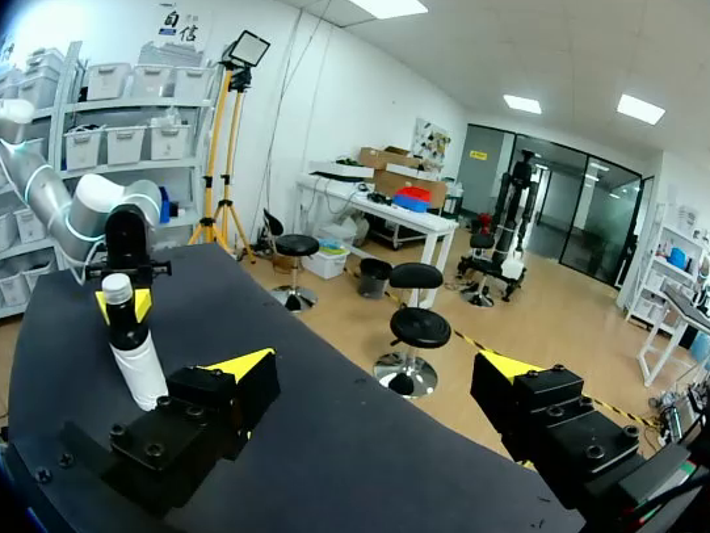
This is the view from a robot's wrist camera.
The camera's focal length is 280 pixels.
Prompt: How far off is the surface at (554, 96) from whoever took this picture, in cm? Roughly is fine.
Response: 244 centimeters

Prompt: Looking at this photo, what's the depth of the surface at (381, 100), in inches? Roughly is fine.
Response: 124 inches

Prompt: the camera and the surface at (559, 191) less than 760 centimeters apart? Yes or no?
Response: Yes

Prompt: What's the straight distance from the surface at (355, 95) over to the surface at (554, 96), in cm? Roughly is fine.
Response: 268 centimeters

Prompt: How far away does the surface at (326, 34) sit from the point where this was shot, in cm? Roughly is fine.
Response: 216 centimeters

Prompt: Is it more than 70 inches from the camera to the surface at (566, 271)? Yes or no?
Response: Yes

